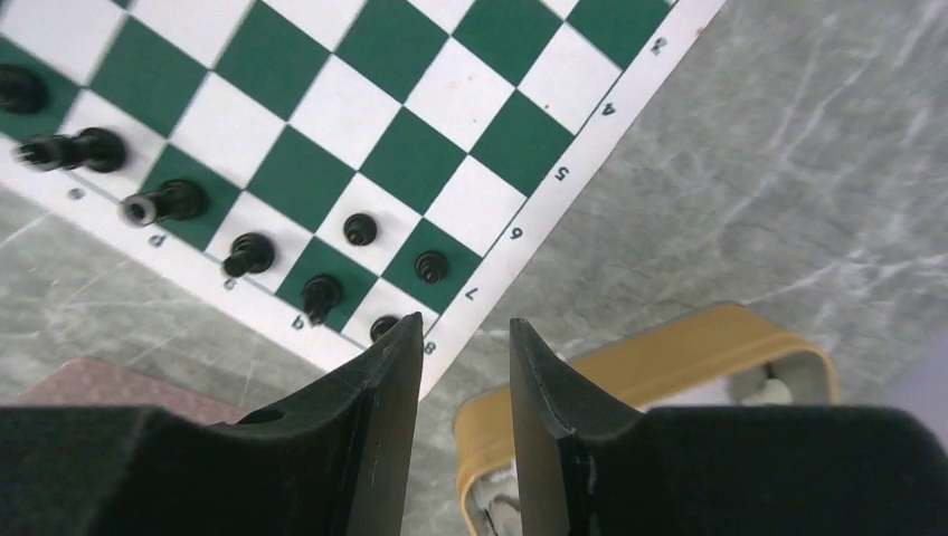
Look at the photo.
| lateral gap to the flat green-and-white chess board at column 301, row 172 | Left: 79 mm. |
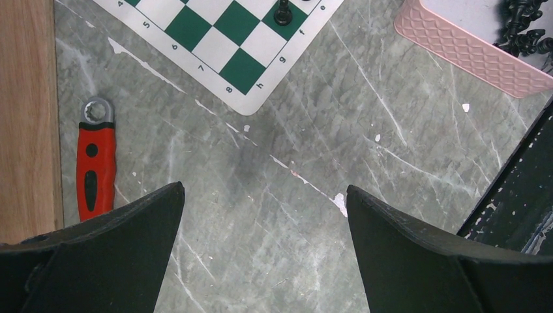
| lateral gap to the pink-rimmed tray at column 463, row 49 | Right: 194 mm. |
